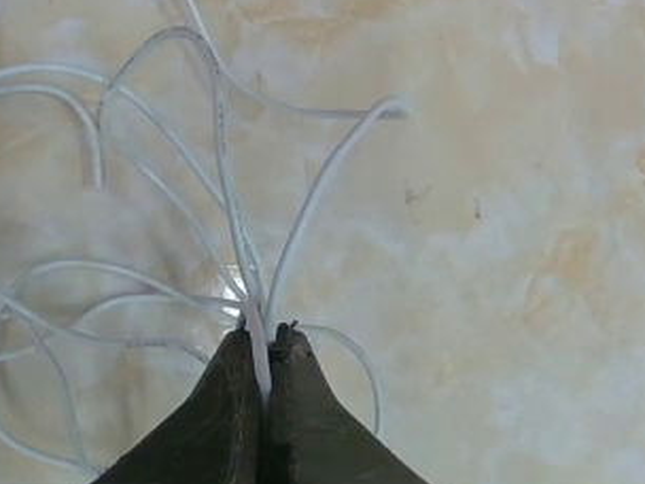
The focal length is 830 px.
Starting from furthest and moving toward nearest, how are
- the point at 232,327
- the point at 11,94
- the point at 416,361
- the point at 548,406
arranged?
the point at 548,406 → the point at 416,361 → the point at 232,327 → the point at 11,94

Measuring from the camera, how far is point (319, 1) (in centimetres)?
22.6

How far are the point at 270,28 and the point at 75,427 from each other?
11.2 centimetres

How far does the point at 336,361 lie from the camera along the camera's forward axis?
0.722ft

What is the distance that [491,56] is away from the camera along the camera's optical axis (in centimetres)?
25.3

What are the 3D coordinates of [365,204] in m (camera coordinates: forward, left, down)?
(0.228, -0.011, -0.010)

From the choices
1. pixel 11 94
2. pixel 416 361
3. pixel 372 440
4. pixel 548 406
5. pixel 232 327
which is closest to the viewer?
pixel 372 440

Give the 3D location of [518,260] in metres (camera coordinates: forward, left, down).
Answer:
(0.252, -0.058, 0.005)

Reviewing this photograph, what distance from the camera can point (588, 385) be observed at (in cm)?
26.1

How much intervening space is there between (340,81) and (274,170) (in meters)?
0.03

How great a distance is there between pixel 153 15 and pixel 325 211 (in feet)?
0.22

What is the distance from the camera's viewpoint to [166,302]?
199mm

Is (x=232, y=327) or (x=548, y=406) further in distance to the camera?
(x=548, y=406)

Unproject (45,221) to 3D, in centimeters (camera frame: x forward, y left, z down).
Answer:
(18.7, 6.4, -0.5)

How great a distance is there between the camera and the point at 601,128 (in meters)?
0.27

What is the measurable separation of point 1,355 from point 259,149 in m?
0.08

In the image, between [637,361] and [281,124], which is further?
[637,361]

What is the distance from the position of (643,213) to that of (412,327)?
0.10m

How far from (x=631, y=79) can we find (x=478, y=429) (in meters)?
0.13

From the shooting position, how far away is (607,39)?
0.28 metres

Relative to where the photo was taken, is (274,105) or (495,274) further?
(495,274)

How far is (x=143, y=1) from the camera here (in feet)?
0.66

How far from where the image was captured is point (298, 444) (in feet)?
0.31
